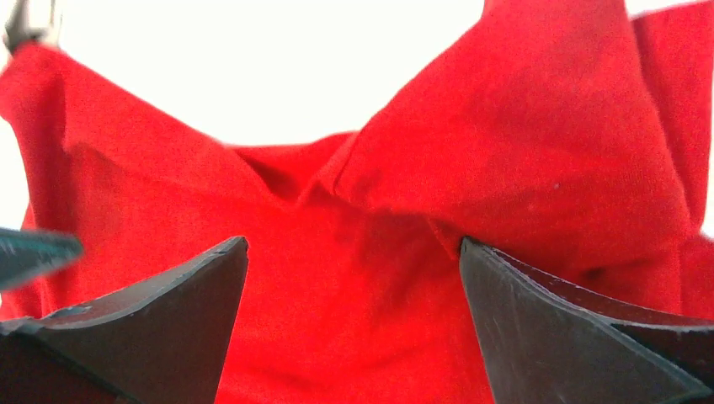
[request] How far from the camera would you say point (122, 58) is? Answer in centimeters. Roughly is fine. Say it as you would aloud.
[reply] Thirty centimetres.
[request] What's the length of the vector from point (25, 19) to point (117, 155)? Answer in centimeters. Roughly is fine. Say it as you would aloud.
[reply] Twenty centimetres.
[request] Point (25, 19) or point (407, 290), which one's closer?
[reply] Point (407, 290).
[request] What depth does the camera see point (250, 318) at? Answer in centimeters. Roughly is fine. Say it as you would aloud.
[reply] Twenty centimetres.
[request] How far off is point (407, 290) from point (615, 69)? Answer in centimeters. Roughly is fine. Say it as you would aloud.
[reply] Twelve centimetres.
